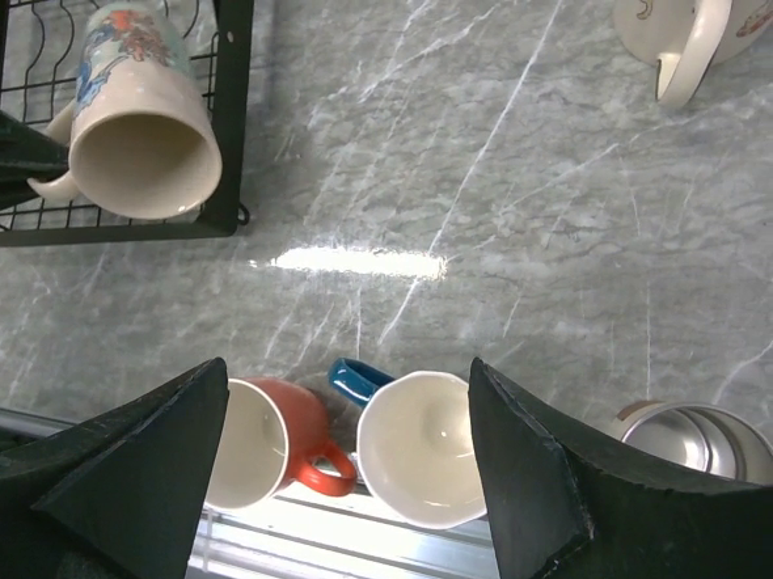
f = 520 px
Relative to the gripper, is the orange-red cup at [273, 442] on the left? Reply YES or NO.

YES.

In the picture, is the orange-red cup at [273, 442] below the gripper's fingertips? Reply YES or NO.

YES.

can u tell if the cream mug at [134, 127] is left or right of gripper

Left.

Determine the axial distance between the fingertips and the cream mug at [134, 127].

23.3 centimeters.

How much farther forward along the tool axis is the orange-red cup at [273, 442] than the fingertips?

10.3 centimeters.

